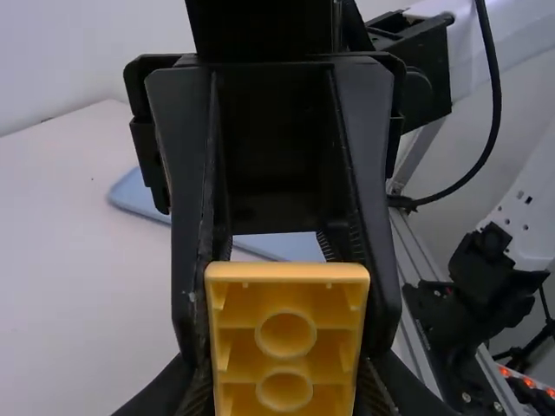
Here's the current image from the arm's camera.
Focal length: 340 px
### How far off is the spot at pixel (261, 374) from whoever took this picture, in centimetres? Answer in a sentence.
From the lens, the spot at pixel (261, 374) is about 7.2 centimetres away.

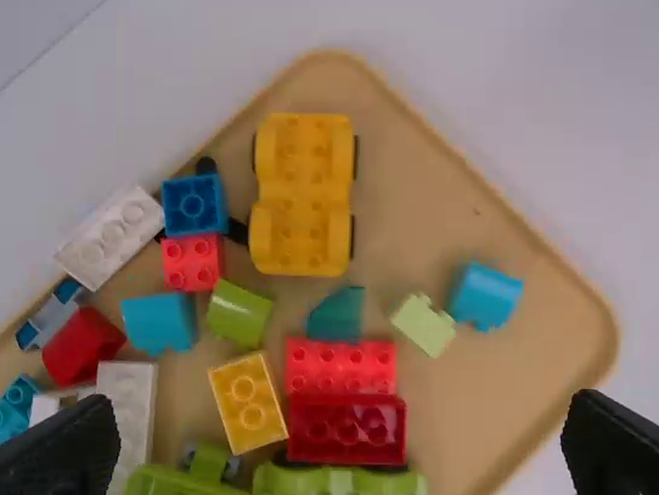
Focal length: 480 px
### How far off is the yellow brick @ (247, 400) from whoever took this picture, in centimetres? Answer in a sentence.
From the lens, the yellow brick @ (247, 400) is about 26.4 centimetres away.

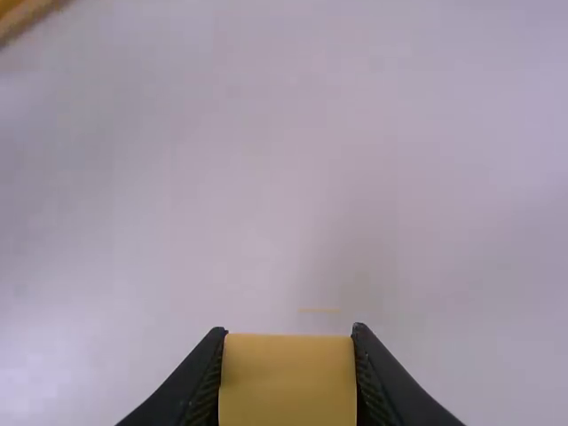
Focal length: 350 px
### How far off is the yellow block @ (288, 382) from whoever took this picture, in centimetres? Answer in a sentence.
From the lens, the yellow block @ (288, 382) is about 7.8 centimetres away.

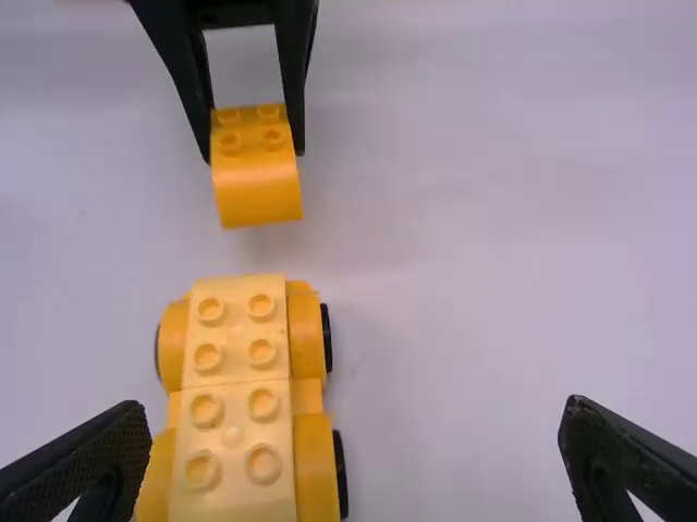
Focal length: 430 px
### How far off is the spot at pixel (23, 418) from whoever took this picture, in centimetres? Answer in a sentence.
From the lens, the spot at pixel (23, 418) is about 15.5 centimetres away.

